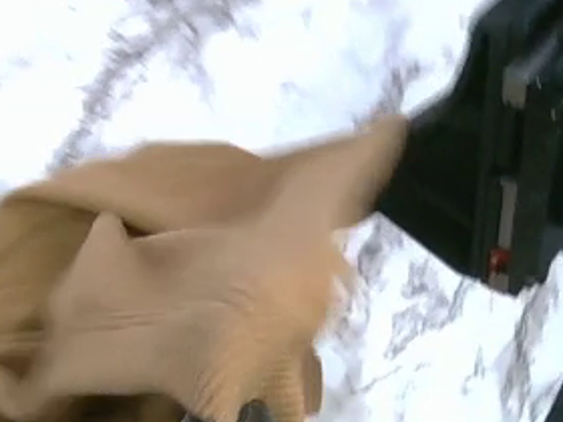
Q: how much behind point (101,49) is point (407,71)
A: Point (407,71) is 11.2 cm farther back.
Q: Depth of point (252,37) from the viewer?
A: About 46.3 cm from the camera.
Q: Is point (165,81) more than 90 cm from where the picture was taken?
A: No
Q: Estimate the distance between the camera and point (338,75).
A: That's 48.8 cm.
Q: Depth of point (499,13) from the viewer?
A: It's about 23.8 cm away.
Q: Point (165,81) is how far from point (101,49)?
A: About 3.6 cm apart.
Q: Please report the distance between the lens and point (139,103).
A: It's about 41.0 cm away.
